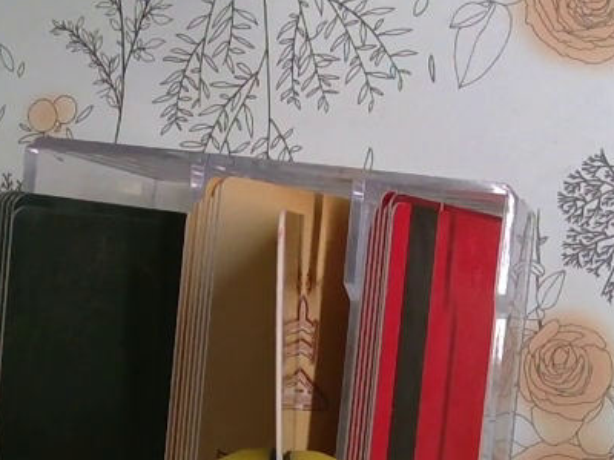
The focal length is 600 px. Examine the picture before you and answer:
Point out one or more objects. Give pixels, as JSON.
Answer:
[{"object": "clear box", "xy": [263, 167]}, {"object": "thin tan credit card", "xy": [281, 341]}]

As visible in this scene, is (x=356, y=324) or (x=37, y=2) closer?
(x=356, y=324)

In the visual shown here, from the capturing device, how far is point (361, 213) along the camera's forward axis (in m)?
0.13

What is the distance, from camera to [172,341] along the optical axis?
0.13 meters

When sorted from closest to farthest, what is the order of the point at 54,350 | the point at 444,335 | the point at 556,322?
the point at 54,350 < the point at 444,335 < the point at 556,322

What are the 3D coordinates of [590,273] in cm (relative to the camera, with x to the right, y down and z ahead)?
(7.9, 1.3, 17.3)

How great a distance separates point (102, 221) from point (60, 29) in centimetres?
9.5

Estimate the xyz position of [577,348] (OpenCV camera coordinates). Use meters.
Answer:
(0.076, 0.034, 0.172)

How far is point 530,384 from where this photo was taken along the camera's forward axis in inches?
6.77

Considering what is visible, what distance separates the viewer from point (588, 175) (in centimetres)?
17.4

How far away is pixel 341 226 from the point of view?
13.4cm

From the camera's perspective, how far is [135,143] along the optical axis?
18.1 centimetres

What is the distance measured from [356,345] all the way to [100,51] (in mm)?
123

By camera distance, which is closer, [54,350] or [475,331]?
[54,350]

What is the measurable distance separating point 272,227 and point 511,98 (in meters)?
0.09

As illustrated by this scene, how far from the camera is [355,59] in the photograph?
179 millimetres

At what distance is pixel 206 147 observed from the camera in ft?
0.59

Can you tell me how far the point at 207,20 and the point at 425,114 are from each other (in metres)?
0.07
